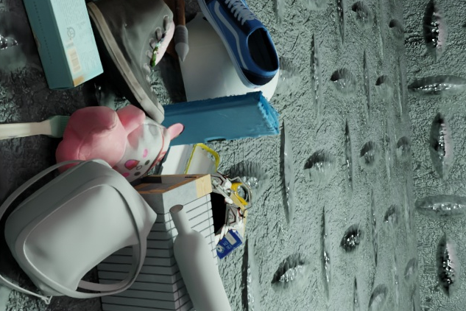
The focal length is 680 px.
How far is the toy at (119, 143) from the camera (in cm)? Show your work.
Opposite edges: (65, 125), (166, 152)
Actual size: about 16.0 cm
Size in the image = sqrt((166 - 65)^2 + (152 - 125)^2) = 105 px
Distance from the camera = focal length * actual size / size in the image = 680 * 16.0 / 105 = 103.6 cm
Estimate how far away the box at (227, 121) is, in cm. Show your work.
Opposite edges: (163, 125), (276, 110)
Actual size: about 19.7 cm
Size in the image = sqrt((276 - 163)^2 + (125 - 110)^2) = 114 px
Distance from the camera = focal length * actual size / size in the image = 680 * 19.7 / 114 = 117.5 cm
